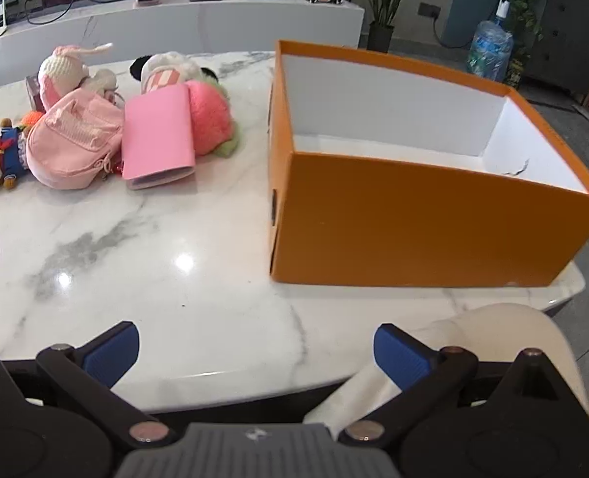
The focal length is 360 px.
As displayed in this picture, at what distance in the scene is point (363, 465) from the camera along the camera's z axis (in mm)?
49

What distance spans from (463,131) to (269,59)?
14.02 inches

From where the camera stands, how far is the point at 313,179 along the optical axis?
0.207 m

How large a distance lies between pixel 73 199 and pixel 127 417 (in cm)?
32.0

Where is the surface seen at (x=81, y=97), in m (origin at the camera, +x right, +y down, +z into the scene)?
(-0.230, -0.158, 0.332)

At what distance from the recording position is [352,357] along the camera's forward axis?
24.8 cm

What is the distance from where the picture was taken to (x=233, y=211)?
0.327 m

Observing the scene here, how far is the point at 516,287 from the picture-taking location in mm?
311

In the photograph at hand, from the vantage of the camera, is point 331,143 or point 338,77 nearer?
point 338,77

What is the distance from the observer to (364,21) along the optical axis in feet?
5.926

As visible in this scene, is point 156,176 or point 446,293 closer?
point 446,293

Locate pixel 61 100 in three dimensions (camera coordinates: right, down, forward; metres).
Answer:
(-0.242, -0.149, 0.311)

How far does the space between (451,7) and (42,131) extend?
8.120 feet

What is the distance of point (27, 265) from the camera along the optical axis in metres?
0.252

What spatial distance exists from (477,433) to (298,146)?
1.239 feet

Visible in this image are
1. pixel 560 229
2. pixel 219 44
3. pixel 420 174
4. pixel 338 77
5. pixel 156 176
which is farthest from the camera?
pixel 219 44

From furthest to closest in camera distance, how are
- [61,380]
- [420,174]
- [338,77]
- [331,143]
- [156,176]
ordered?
[331,143]
[338,77]
[156,176]
[420,174]
[61,380]

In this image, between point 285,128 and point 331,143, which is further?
point 331,143

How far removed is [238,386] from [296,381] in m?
0.038

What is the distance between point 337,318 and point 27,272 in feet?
0.845

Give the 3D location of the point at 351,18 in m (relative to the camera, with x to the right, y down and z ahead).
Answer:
(0.300, -1.065, 1.541)

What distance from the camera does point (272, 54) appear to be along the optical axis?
0.610 meters

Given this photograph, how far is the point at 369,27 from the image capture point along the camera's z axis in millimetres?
1802
